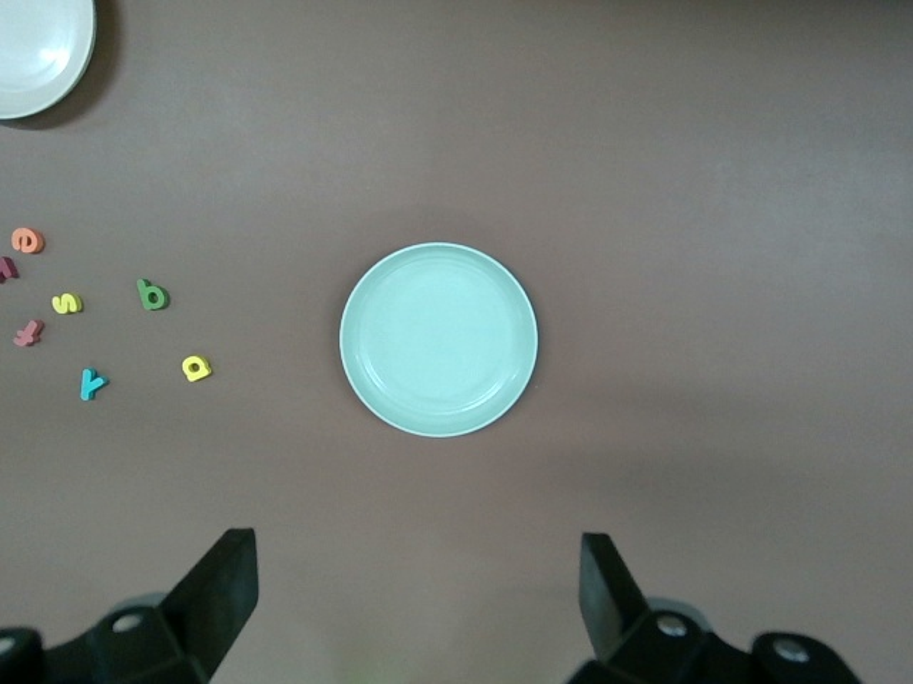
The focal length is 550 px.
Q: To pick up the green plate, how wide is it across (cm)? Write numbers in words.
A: twenty centimetres
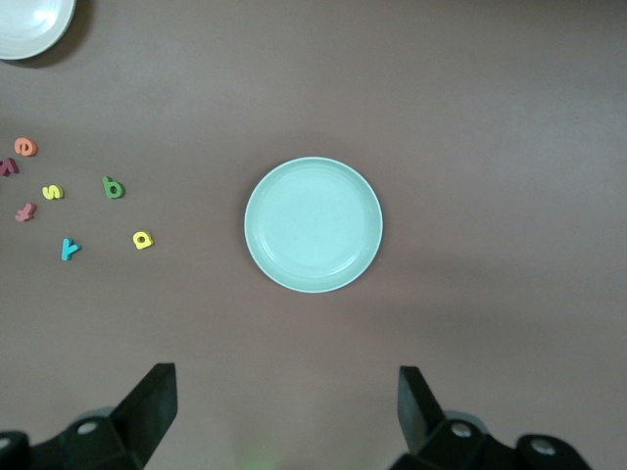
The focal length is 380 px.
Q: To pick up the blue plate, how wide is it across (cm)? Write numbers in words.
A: twenty centimetres
